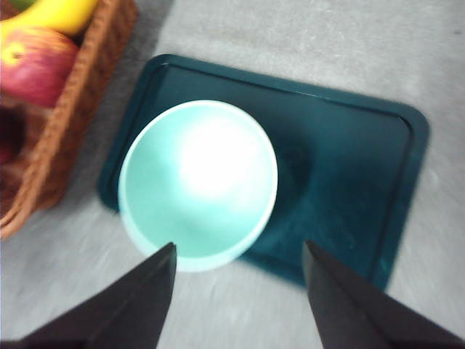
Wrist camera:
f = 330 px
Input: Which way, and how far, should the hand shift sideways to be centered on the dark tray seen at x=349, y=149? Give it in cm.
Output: right: 9.1 cm
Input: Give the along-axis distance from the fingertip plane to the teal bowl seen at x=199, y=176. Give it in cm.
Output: approx. 17.1 cm
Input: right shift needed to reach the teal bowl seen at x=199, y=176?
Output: no
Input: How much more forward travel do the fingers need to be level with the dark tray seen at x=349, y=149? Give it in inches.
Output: approx. 6.1 in
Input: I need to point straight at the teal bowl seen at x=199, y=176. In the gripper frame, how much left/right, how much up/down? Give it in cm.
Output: left: 3.6 cm, then down: 3.7 cm
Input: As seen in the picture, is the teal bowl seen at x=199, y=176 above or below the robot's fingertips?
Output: above
